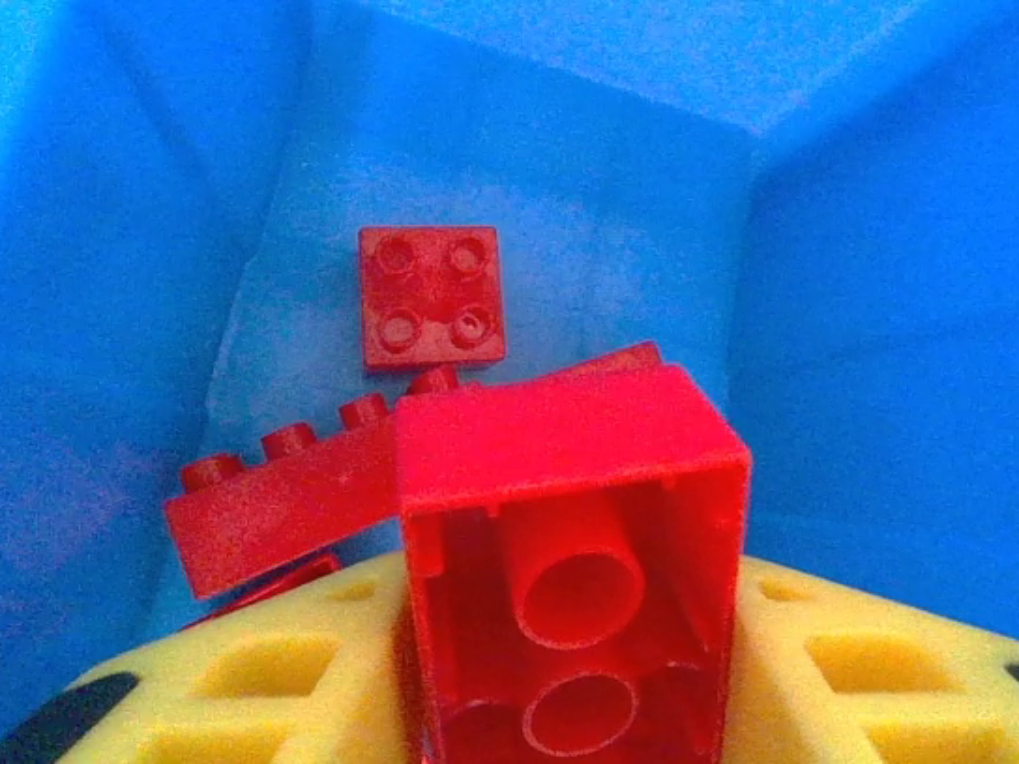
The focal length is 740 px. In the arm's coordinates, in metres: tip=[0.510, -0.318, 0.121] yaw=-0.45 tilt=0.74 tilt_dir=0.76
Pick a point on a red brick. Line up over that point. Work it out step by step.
Red brick: pixel (568, 504)
Spot straight below the gripper: (566, 595)
Gap right in the picture ≈ -0.008 m
Gap up in the picture ≈ 0.012 m
Picture right, in the arm's axes = (cos(yaw), sin(yaw)) = (cos(-0.45), sin(-0.45)) = (0.900, -0.435)
Picture up, in the arm's axes = (-sin(yaw), cos(yaw)) = (0.435, 0.900)
Move = gap right * picture right + gap up * picture up = -0.008 * (0.900, -0.435) + 0.012 * (0.435, 0.900) = (-0.002, 0.014) m
New position = tip + move = (0.510, -0.318) + (-0.002, 0.014) = (0.508, -0.304) m
Distance to move = sqrt((-0.002)^2 + 0.014^2) = 0.014 m
Lined up before the move (within 0.02 m)? 0.014 < 0.02, so yes
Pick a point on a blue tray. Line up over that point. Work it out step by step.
Blue tray: pixel (909, 240)
Spot straight below the gripper: (566, 595)
Gap right in the picture ≈ 0.079 m
Gap up in the picture ≈ 0.062 m
Picture right, in the arm's axes = (cos(yaw), sin(yaw)) = (cos(-0.45), sin(-0.45)) = (0.900, -0.435)
Picture up, in the arm's axes = (-sin(yaw), cos(yaw)) = (0.435, 0.900)
Move = gap right * picture right + gap up * picture up = 0.079 * (0.900, -0.435) + 0.062 * (0.435, 0.900) = (0.098, 0.021) m
New position = tip + move = (0.510, -0.318) + (0.098, 0.021) = (0.608, -0.297) m
Distance to move = sqrt(0.098^2 + 0.021^2) = 0.100 m
Lined up before the move (within 0.02 m)? 0.100 >= 0.02, so no
